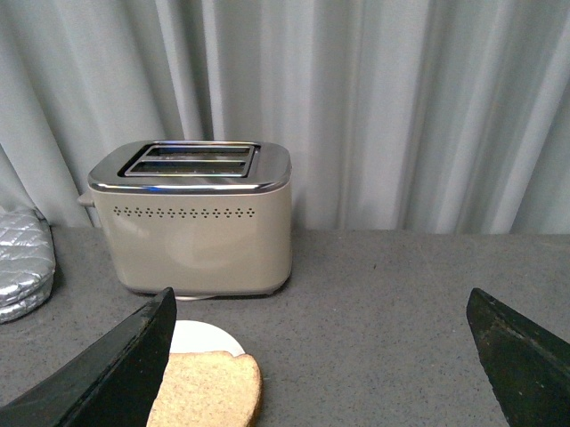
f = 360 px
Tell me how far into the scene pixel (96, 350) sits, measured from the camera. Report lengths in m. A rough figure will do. About 0.07m from the camera.
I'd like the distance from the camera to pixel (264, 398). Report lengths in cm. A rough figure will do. It's roughly 38cm from the lens.
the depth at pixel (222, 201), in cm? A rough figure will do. 41cm from the camera.
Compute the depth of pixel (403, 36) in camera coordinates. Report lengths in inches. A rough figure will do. It's roughly 19in from the lens.
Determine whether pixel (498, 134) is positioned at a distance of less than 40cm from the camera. No
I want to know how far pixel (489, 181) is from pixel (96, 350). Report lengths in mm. The distance is about 704mm.
